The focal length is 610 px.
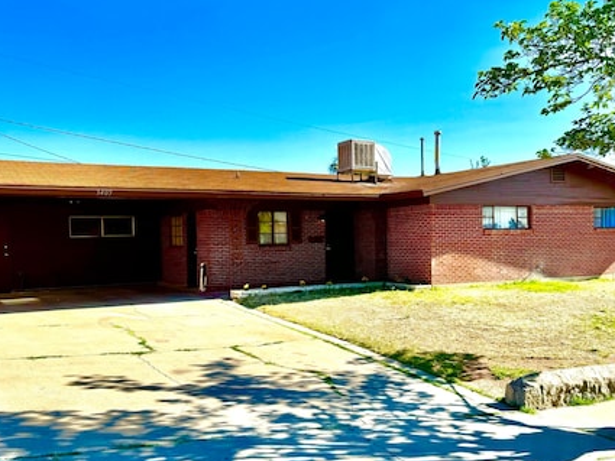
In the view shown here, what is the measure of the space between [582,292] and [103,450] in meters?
14.4

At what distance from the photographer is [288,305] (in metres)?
14.6

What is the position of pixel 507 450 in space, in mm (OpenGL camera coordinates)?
(1850, -2037, -5565)

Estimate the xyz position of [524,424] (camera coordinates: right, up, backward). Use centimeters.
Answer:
(235, -209, -649)

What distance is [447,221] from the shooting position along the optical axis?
1726 cm

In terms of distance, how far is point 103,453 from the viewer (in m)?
5.27

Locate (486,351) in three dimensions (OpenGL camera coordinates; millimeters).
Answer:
(2958, -2003, -9937)

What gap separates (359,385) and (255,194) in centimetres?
885

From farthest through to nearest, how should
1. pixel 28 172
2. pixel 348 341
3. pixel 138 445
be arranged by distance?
pixel 28 172 > pixel 348 341 > pixel 138 445

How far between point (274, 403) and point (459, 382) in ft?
8.93

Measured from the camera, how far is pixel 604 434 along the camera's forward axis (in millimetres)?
6060

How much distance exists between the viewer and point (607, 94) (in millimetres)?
7279

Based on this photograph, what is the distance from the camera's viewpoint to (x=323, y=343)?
35.6ft

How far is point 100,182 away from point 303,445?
37.6ft

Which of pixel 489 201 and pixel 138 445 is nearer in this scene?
pixel 138 445

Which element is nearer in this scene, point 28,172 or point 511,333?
point 511,333

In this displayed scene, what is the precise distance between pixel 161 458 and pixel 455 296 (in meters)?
11.4

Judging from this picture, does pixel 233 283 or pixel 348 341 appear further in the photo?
pixel 233 283

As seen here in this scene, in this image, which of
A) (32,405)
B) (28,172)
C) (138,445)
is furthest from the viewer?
(28,172)

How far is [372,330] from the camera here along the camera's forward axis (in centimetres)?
1175

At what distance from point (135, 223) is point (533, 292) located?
1232cm

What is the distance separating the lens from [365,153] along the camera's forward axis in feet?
66.9

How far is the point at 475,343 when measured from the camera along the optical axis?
417 inches
